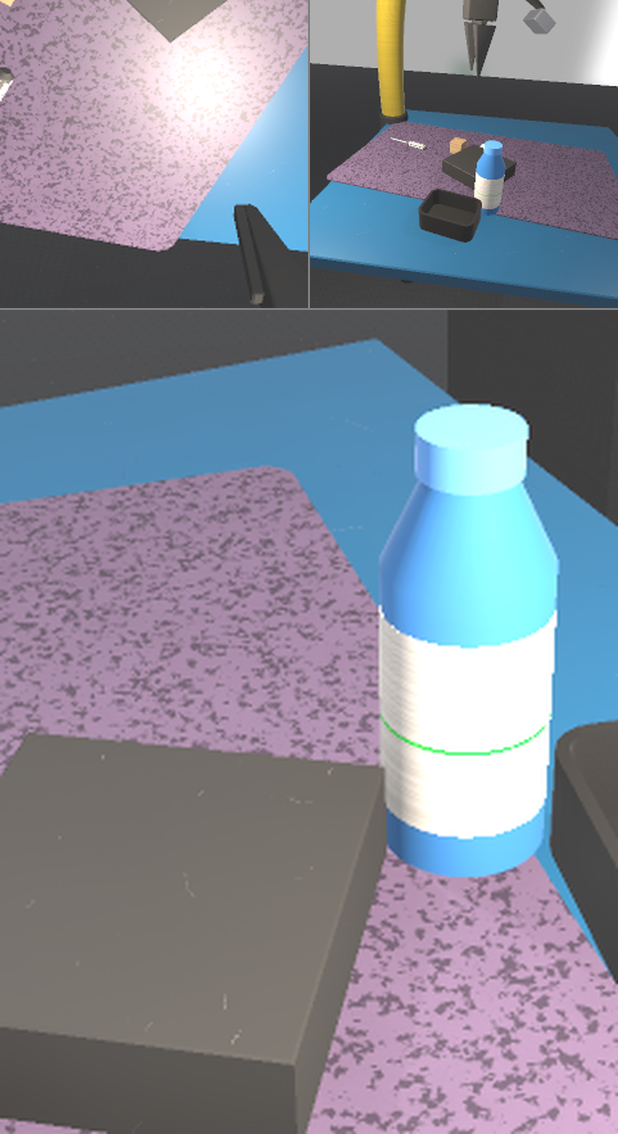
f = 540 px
I need to know which is nearer the camera, the point at column 10, row 97 or the point at column 180, row 307.
the point at column 10, row 97
What depth would a depth sensor at the camera report for the point at column 133, row 201?
45.9 centimeters
What's the distance from my viewpoint to the point at column 303, row 105?
40.1 centimeters
Who's closer to the camera, the point at column 292, row 223 or the point at column 210, row 113?
the point at column 210, row 113
Please report the distance between the lens and the point at column 191, row 307.
214.8 centimeters
